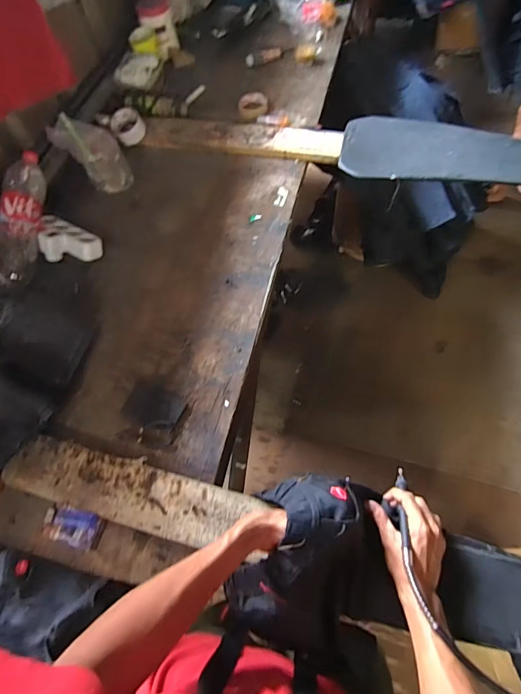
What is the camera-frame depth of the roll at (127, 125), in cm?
112.4
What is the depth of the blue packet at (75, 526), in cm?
69.1
